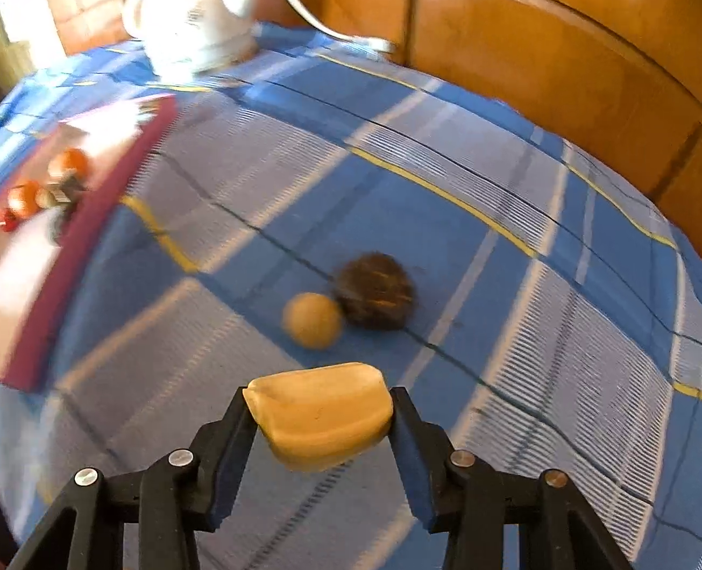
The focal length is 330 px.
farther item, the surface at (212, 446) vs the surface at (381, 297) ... surface at (381, 297)
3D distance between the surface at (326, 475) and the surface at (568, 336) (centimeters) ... 17.1
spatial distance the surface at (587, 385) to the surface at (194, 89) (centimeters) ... 45.9
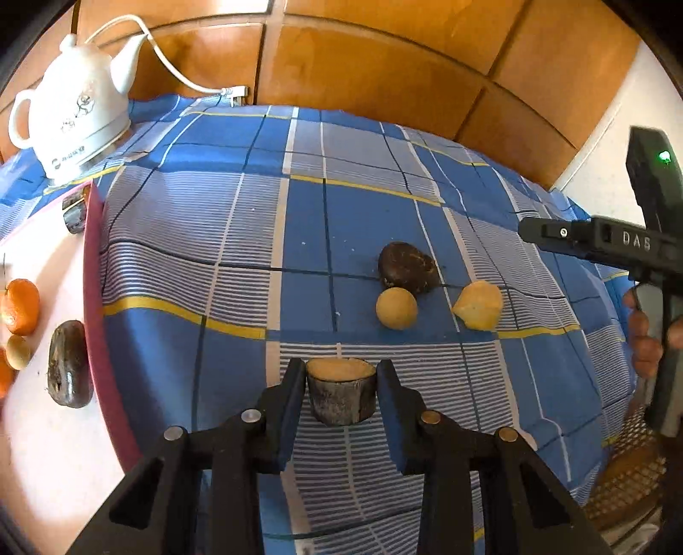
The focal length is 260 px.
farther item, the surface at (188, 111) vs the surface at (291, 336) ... surface at (188, 111)
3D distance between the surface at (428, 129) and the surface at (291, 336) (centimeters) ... 46.8
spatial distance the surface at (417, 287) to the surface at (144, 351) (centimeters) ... 16.5
